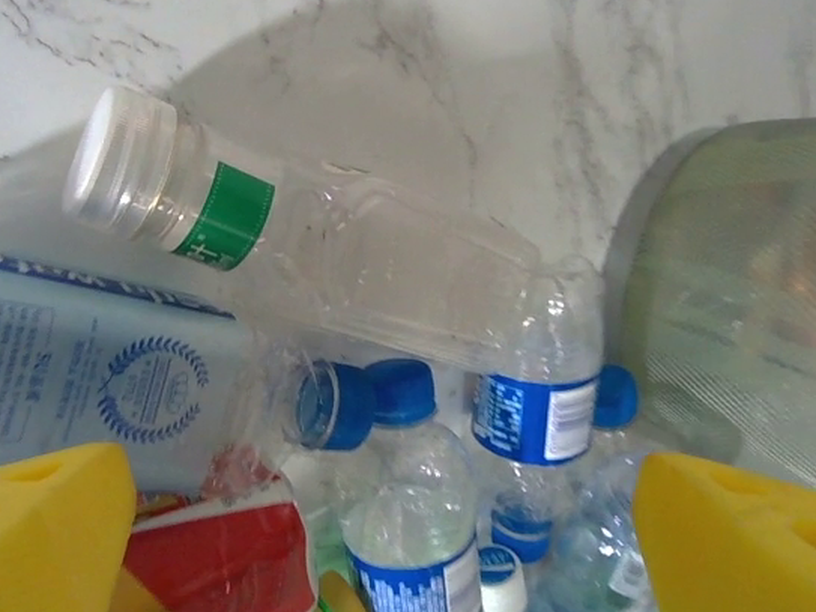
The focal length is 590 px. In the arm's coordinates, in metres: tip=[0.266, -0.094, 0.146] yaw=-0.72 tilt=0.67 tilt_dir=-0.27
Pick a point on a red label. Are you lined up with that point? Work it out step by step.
Red label: pixel (214, 558)
Spot straight below the gripper: (194, 326)
Gap right in the image ≈ -0.001 m
Gap up in the image ≈ -0.073 m
Image right, in the arm's axes = (cos(yaw), sin(yaw)) = (cos(-0.72), sin(-0.72)) = (0.752, -0.659)
Image up, in the arm's axes = (-sin(yaw), cos(yaw)) = (0.659, 0.752)
Move = gap right × image right + gap up × image up = -0.001 × (0.752, -0.659) + (-0.073) × (0.659, 0.752) = (-0.049, -0.054) m
New position = tip + move = (0.266, -0.094) + (-0.049, -0.054) = (0.217, -0.148) m
Length of the move = √((-0.049)² + (-0.054)²) = 0.073 m
Lined up (within 0.02 m)? 0.073 ≥ 0.02, so no
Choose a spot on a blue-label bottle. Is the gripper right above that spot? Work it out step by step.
Blue-label bottle: pixel (454, 536)
Spot straight below the gripper: (194, 326)
Gap right in the image ≈ 0.095 m
Gap up in the image ≈ -0.102 m
Image right, in the arm's axes = (cos(yaw), sin(yaw)) = (cos(-0.72), sin(-0.72)) = (0.752, -0.659)
Image up, in the arm's axes = (-sin(yaw), cos(yaw)) = (0.659, 0.752)
Move = gap right × image right + gap up × image up = 0.095 × (0.752, -0.659) + (-0.102) × (0.659, 0.752) = (0.004, -0.139) m
New position = tip + move = (0.266, -0.094) + (0.004, -0.139) = (0.270, -0.233) m
Length of the move = √(0.004² + (-0.139)²) = 0.139 m
Lined up (within 0.02 m)? 0.139 ≥ 0.02, so no
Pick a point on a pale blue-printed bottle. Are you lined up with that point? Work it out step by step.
Pale blue-printed bottle: pixel (56, 378)
Spot straight below the gripper: (194, 326)
Gap right in the image ≈ -0.036 m
Gap up in the image ≈ -0.005 m
Image right, in the arm's axes = (cos(yaw), sin(yaw)) = (cos(-0.72), sin(-0.72)) = (0.752, -0.659)
Image up, in the arm's axes = (-sin(yaw), cos(yaw)) = (0.659, 0.752)
Move = gap right × image right + gap up × image up = -0.036 × (0.752, -0.659) + (-0.005) × (0.659, 0.752) = (-0.030, 0.020) m
New position = tip + move = (0.266, -0.094) + (-0.030, 0.020) = (0.236, -0.074) m
Length of the move = √((-0.030)² + 0.020²) = 0.036 m
Lined up (within 0.02 m)? 0.036 ≥ 0.02, so no
